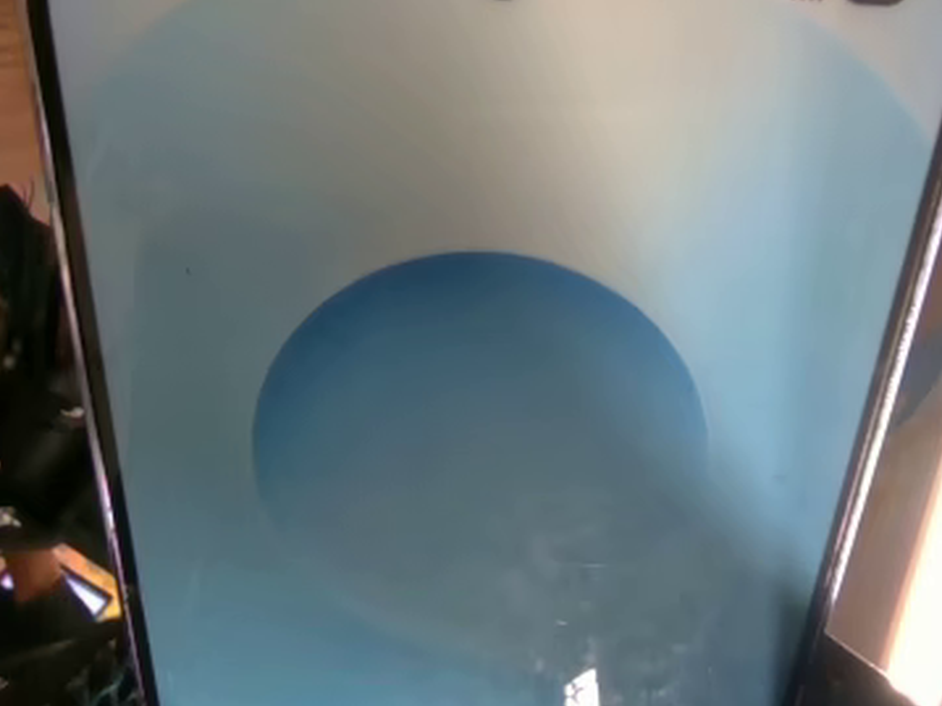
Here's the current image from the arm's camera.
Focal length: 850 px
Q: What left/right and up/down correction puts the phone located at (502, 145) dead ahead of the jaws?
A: 0.3 cm right; 5.8 cm up
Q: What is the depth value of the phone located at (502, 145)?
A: 6.8 cm
